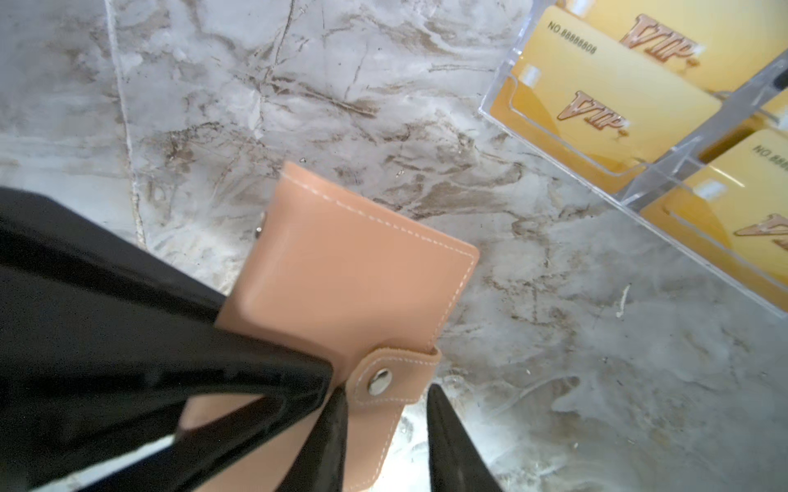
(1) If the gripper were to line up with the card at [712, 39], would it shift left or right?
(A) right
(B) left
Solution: (A) right
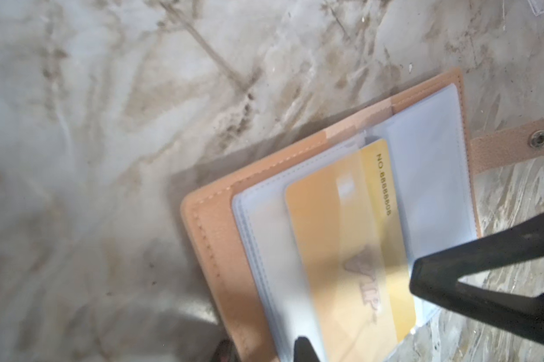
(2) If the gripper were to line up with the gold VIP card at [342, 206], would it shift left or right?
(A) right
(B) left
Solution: (A) right
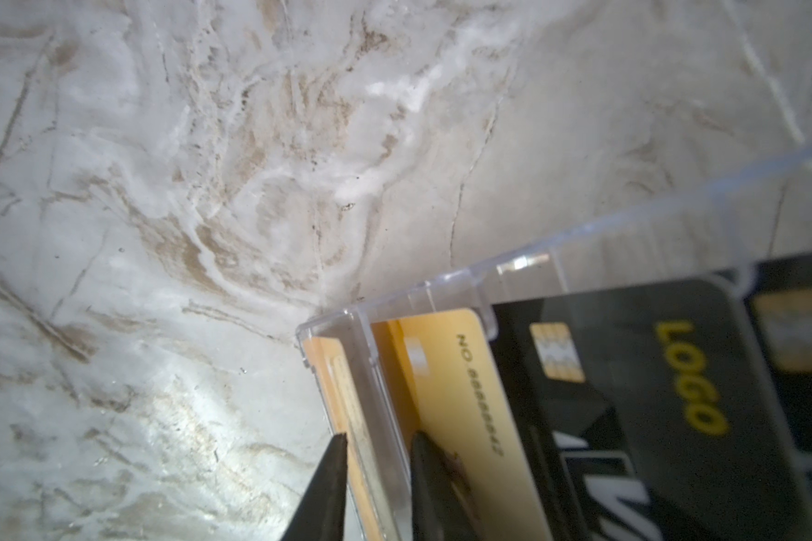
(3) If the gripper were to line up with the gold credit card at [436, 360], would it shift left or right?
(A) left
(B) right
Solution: (B) right
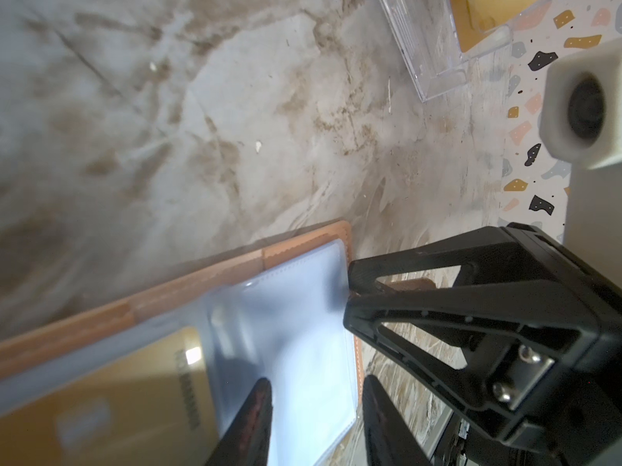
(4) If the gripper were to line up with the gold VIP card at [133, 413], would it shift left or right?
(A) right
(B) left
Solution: (B) left
